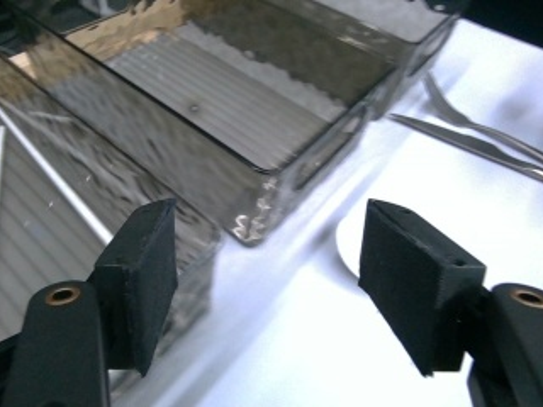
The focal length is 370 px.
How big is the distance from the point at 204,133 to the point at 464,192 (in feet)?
0.730

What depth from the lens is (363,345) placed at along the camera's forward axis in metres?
0.220

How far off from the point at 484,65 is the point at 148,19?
1.221ft

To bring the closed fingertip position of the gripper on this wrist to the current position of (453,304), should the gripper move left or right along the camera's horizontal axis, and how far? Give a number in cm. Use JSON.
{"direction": "right", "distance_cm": 3.5}

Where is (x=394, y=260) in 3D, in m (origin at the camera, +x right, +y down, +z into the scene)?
(0.027, 0.013, 0.084)

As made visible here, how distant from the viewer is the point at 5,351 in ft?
0.190

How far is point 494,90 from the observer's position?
16.00 inches

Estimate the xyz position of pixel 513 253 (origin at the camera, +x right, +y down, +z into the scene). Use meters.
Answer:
(0.172, 0.036, 0.279)

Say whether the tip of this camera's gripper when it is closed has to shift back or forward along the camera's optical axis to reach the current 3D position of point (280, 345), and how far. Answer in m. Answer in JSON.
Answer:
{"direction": "forward", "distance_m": 0.098}

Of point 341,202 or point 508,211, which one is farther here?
point 508,211

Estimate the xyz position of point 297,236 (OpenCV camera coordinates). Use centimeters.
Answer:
(1.7, 2.3, 25.7)

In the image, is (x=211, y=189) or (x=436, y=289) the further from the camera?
(x=211, y=189)

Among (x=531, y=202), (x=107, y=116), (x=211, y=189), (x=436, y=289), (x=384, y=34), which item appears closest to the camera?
(x=436, y=289)

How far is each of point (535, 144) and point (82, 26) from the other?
0.429 meters

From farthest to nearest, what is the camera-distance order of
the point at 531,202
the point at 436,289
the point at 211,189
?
the point at 531,202, the point at 211,189, the point at 436,289

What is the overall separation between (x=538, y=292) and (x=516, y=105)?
0.397 metres

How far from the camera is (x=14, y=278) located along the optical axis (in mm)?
205

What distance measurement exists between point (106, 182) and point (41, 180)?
0.196ft

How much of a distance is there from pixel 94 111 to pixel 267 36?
0.536 ft

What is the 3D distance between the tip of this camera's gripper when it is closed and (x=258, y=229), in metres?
0.120

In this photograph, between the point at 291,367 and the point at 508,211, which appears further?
the point at 508,211

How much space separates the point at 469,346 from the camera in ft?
0.239

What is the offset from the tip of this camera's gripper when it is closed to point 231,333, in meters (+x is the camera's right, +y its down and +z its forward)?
(-0.023, 0.068, 0.097)

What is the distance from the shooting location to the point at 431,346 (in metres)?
0.075

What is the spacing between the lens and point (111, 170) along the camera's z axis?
0.209 m

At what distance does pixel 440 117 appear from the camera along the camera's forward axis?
363 millimetres

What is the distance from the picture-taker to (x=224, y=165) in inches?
7.86
